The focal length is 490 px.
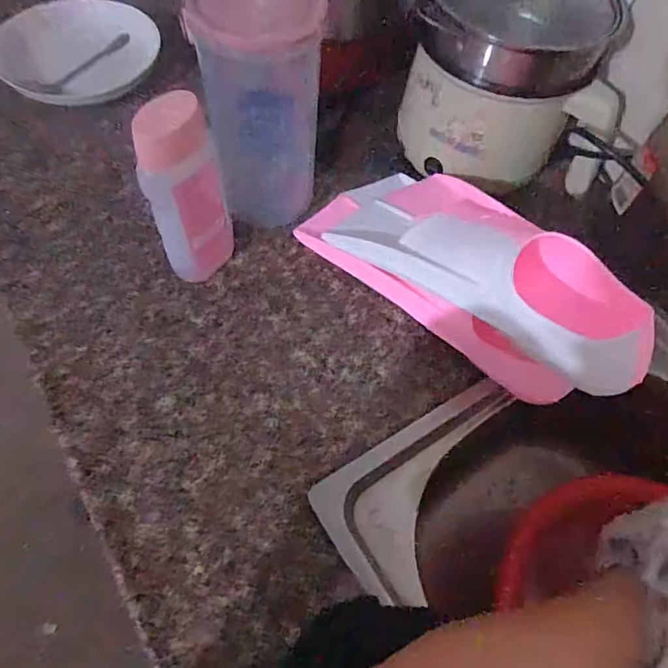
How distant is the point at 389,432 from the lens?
1.297ft

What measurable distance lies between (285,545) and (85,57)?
58.4cm

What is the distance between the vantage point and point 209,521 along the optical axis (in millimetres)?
355

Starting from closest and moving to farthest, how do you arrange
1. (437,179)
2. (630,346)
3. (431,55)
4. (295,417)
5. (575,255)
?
(630,346) < (575,255) < (295,417) < (431,55) < (437,179)

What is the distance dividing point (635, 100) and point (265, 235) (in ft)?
1.296

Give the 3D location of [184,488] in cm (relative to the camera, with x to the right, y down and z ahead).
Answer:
(-11.1, 11.5, 36.6)

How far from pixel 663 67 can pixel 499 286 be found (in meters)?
0.322

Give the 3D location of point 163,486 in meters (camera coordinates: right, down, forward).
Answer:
(-0.126, 0.113, 0.364)

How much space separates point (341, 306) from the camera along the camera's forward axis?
452mm

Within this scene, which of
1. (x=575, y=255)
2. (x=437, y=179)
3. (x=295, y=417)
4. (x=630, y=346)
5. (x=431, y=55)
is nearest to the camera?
(x=630, y=346)

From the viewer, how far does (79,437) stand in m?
0.370

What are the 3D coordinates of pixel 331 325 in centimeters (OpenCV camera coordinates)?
(-0.2, -0.8, 44.3)

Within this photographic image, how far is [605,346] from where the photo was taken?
314mm

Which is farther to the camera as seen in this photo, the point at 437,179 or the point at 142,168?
the point at 437,179

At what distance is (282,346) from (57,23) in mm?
481

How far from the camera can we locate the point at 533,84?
0.449 meters

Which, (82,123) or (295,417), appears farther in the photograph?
(82,123)

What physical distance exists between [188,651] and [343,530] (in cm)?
12.4

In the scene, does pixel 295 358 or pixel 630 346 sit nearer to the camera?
pixel 630 346

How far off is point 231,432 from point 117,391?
97mm

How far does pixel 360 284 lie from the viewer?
46.2 centimetres

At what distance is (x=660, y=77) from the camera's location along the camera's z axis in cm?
47.4

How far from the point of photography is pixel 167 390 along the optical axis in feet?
1.316
